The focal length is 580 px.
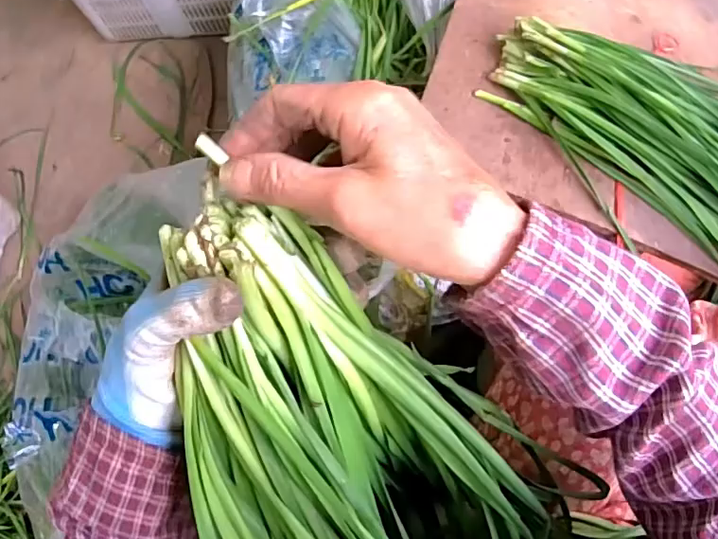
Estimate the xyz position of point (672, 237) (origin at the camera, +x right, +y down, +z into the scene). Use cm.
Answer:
(28.1, -3.4, 46.5)

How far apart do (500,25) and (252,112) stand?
1.313 ft

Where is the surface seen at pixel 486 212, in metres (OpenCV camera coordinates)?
(0.047, -0.021, 0.210)

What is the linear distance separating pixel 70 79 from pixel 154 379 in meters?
1.06

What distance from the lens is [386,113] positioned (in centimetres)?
21.8

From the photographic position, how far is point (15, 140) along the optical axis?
104.0 centimetres

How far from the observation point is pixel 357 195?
21.3 centimetres

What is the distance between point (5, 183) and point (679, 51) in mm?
1143

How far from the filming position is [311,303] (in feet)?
0.82

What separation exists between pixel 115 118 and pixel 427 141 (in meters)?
0.95

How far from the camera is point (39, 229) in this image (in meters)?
0.94

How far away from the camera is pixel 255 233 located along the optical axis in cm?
23.4

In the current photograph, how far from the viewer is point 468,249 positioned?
0.683 ft

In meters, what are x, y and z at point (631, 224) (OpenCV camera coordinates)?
(0.240, -0.043, 0.471)

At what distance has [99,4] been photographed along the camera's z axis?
0.95 metres

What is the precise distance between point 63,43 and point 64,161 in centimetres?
33.7

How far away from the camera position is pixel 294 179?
0.734ft

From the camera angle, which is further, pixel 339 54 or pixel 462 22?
pixel 339 54

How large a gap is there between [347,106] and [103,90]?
99.8 centimetres
